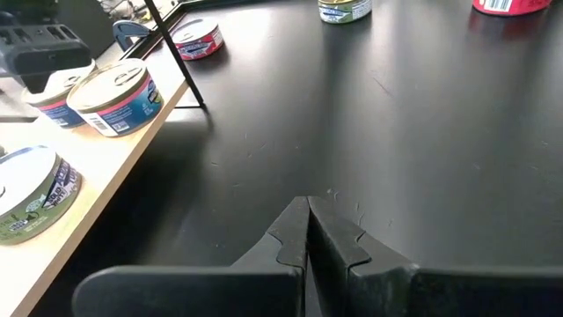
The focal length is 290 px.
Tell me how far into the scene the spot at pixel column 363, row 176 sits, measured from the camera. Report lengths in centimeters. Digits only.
25.1
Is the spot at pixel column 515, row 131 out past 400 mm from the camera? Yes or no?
no
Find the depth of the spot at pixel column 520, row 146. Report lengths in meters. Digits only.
0.235
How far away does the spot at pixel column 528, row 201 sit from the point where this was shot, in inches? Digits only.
8.1
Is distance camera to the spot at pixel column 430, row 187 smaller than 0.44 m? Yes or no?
yes
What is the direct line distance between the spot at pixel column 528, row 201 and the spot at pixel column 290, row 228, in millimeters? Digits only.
218
